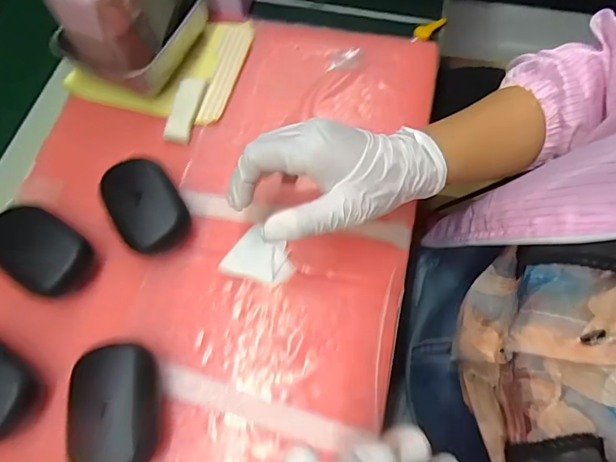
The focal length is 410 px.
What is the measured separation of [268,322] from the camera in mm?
314

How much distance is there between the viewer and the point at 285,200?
1.157 ft

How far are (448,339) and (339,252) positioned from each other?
0.13m

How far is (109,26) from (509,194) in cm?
33.0

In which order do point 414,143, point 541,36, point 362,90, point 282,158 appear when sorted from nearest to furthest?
point 282,158, point 414,143, point 362,90, point 541,36

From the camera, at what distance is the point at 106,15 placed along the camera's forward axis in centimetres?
32.0

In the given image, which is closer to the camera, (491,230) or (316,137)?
(316,137)

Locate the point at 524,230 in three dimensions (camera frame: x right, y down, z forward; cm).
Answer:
(13.5, 0.0, 25.5)

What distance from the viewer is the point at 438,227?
0.44m

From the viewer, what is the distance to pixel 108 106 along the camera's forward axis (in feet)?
1.28

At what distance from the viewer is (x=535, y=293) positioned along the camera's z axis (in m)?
0.22

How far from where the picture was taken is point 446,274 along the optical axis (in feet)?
1.48

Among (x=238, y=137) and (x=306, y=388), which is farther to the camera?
(x=238, y=137)

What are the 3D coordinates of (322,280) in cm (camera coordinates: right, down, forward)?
(1.1, 3.9, 32.8)

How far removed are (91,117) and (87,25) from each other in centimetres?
8.8

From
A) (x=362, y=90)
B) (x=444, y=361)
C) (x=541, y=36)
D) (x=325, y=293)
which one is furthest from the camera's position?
(x=541, y=36)

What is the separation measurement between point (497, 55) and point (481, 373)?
0.82 metres

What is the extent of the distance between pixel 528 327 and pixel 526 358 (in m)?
0.01

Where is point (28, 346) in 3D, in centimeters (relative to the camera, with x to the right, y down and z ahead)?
(-20.5, 8.5, 30.0)

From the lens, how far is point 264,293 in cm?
32.2

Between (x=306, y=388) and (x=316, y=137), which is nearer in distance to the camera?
(x=316, y=137)

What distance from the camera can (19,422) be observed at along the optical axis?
0.910 ft

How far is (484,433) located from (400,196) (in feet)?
0.54
